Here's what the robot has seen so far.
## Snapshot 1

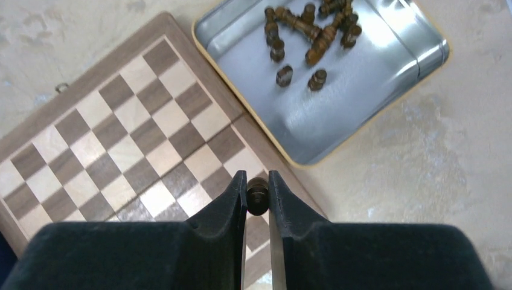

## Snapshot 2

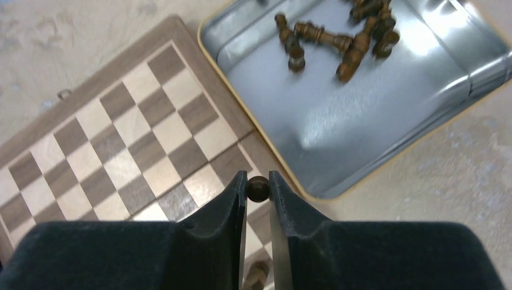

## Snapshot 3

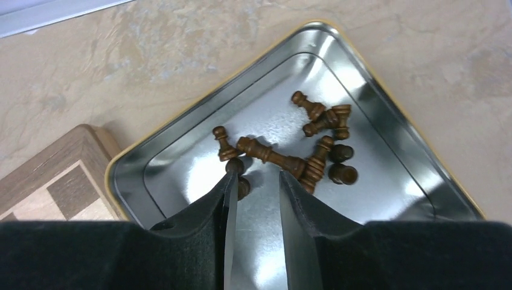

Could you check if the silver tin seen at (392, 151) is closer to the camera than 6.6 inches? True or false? false
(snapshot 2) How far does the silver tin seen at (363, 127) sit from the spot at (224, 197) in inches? 7.3
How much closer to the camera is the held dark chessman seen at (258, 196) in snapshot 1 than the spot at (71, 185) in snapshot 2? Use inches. 5.2
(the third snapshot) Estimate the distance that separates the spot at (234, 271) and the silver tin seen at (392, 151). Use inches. 6.3
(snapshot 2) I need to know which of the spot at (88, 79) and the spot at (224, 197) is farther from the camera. spot at (88, 79)
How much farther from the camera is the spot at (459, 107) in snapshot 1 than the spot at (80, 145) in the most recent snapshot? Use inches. 3.6
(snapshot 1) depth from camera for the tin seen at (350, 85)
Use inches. 11.4
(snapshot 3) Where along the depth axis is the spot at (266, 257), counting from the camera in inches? 8.3
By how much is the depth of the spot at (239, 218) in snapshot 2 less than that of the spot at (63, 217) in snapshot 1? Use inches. 7.3
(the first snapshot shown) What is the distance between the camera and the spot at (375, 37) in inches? 11.4
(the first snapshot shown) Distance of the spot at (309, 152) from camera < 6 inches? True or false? false
